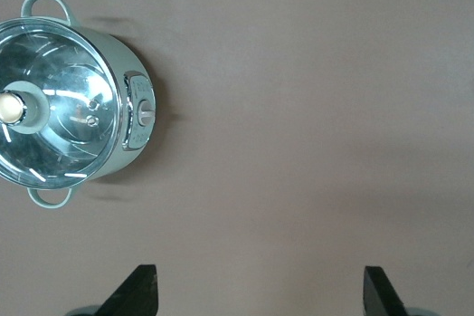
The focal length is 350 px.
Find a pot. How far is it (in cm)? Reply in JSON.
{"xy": [73, 96], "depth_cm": 55.3}
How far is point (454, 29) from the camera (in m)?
0.57
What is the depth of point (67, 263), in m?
0.68
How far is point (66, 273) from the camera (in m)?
0.68
